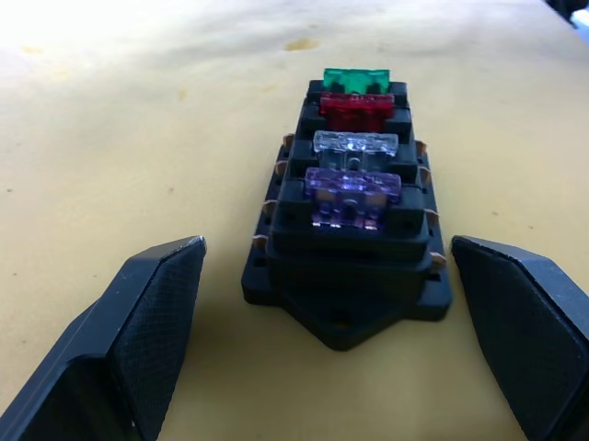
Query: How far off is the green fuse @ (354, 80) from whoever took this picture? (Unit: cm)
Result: 12.7 cm
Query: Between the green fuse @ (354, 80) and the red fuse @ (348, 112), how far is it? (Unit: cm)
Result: 1.9 cm
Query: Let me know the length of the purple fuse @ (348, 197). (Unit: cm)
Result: 2.0 cm
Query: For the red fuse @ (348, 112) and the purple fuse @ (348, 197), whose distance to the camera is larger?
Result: the red fuse
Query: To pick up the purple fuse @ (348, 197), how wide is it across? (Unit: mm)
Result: 13 mm
